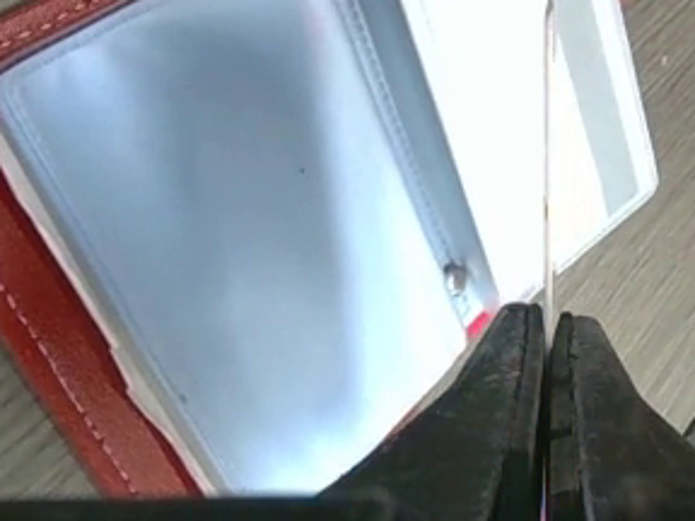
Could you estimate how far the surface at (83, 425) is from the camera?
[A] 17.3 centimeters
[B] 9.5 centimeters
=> [A] 17.3 centimeters
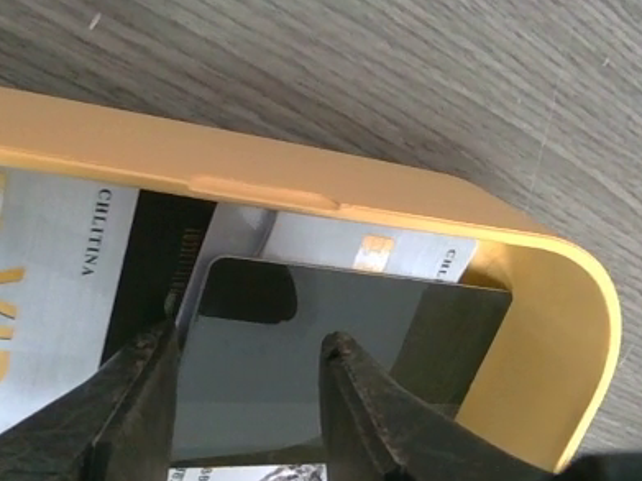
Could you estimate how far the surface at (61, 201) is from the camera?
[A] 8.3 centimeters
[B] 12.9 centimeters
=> [B] 12.9 centimeters
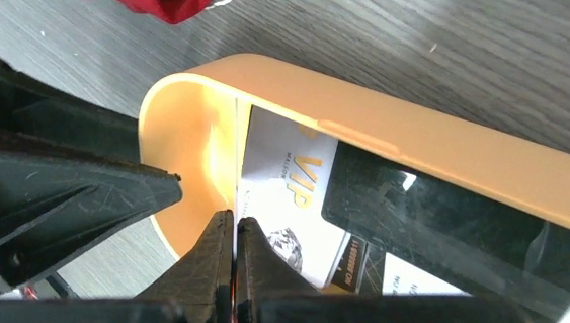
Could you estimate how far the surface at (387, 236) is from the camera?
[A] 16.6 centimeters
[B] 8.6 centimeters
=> [A] 16.6 centimeters
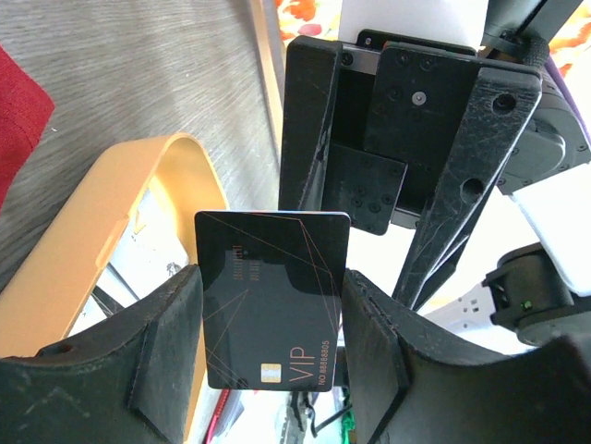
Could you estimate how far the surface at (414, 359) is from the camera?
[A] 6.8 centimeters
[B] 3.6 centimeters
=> [A] 6.8 centimeters
